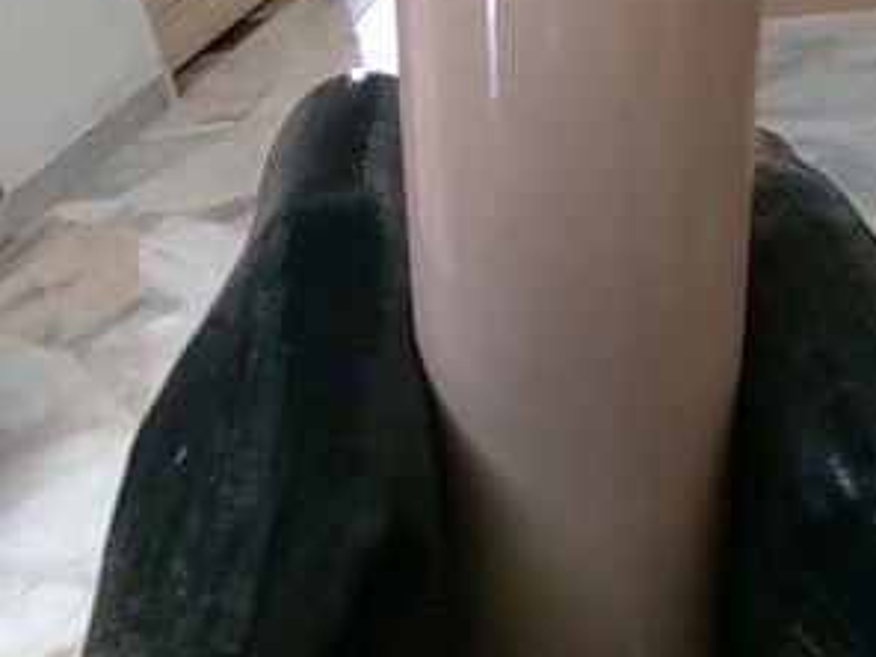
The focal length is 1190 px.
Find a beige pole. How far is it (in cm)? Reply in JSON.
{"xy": [575, 78], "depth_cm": 5.6}
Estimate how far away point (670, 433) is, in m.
0.061
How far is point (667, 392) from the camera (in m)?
0.060
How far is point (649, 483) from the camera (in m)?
0.061
